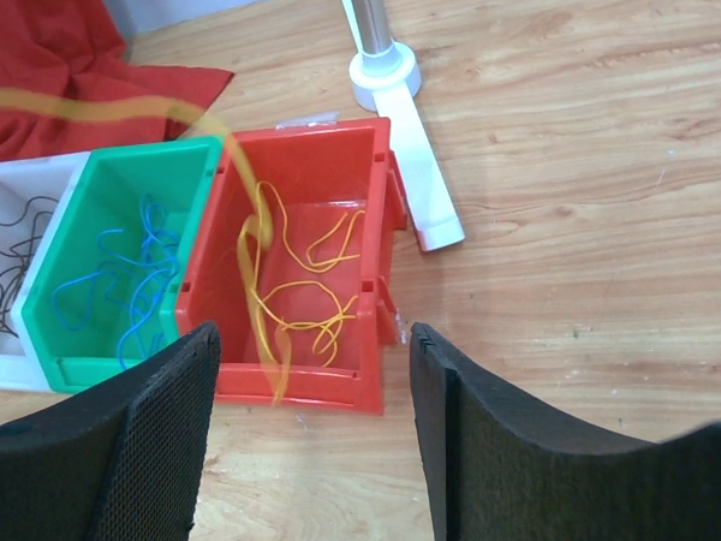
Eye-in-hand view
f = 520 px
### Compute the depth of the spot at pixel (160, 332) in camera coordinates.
approx. 39.0 cm

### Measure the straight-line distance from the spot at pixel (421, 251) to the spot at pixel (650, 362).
approx. 15.5 cm

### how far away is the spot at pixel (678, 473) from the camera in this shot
approx. 4.0 cm

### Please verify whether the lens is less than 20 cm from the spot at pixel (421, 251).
no

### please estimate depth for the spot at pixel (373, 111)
approx. 44.9 cm

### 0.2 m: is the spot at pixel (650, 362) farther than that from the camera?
yes

